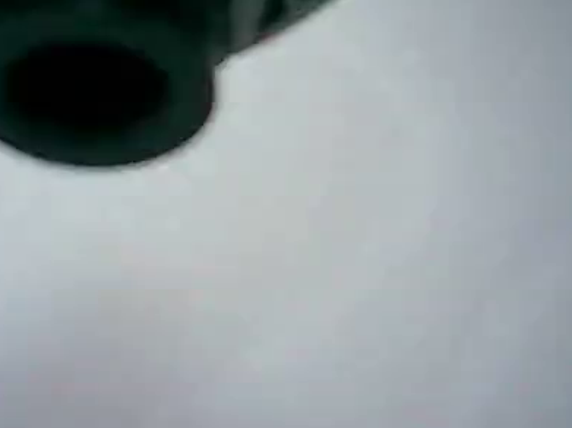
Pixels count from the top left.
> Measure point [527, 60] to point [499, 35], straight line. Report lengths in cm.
0.9 centimeters
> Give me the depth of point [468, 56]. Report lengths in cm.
15.9 centimeters
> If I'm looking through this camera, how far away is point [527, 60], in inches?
6.3 inches
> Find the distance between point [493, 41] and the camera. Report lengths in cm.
15.8 centimeters
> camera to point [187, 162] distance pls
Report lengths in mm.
169 millimeters
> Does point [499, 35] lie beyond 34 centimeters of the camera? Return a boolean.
False
